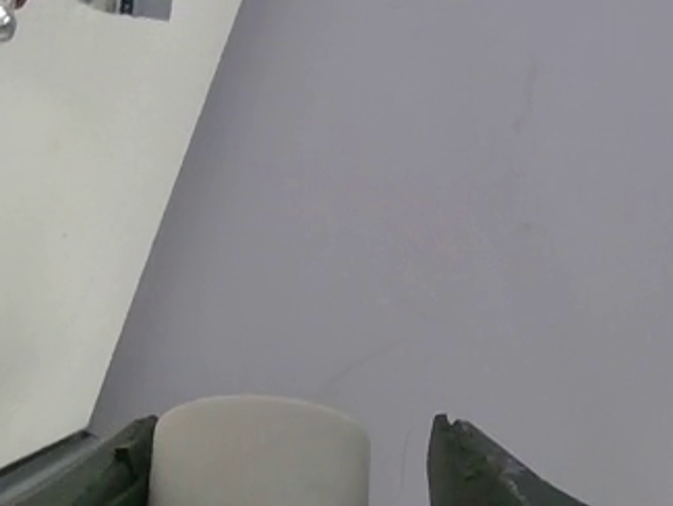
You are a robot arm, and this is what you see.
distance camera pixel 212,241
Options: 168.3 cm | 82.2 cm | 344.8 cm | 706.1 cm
82.2 cm

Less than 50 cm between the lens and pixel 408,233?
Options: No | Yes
No

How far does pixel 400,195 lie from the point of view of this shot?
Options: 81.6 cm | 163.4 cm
81.6 cm

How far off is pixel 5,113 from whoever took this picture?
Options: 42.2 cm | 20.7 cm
42.2 cm

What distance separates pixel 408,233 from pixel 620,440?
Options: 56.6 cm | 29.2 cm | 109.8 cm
29.2 cm

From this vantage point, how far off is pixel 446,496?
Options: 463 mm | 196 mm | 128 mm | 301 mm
128 mm

